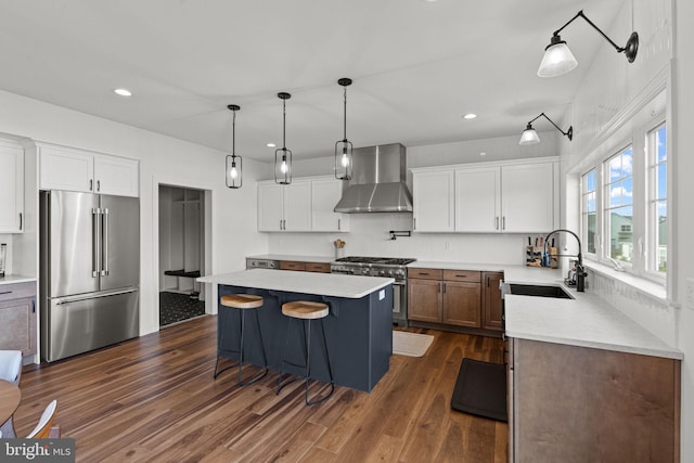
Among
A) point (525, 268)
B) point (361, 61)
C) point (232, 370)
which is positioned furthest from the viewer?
point (525, 268)

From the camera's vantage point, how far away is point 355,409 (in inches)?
105

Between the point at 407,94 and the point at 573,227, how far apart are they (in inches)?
89.8

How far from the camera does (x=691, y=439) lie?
4.48ft

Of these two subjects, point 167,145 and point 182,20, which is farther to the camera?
point 167,145

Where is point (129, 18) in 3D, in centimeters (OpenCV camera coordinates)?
(-134, -131, 211)

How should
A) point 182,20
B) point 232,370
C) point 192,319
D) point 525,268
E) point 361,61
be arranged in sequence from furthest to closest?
point 192,319, point 525,268, point 232,370, point 361,61, point 182,20

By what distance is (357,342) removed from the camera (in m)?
2.95

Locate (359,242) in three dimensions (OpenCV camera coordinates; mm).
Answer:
(210, 183, 5777)

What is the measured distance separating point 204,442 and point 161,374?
1327mm

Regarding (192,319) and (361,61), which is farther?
(192,319)

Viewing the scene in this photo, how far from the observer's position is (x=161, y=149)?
4656 millimetres

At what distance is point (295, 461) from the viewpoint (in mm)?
2062

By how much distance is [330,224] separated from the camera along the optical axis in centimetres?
573

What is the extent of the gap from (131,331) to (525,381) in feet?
14.3

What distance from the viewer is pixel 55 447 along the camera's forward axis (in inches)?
44.5

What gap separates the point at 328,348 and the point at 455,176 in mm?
2959

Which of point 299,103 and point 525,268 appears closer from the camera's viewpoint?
point 299,103

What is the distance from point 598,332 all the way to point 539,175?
2991 millimetres

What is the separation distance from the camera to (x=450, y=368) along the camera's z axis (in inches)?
134

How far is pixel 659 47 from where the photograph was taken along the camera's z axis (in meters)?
1.56

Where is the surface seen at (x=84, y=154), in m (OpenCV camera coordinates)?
(-2.92, -0.85, 3.80)

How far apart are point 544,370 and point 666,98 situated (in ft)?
4.49
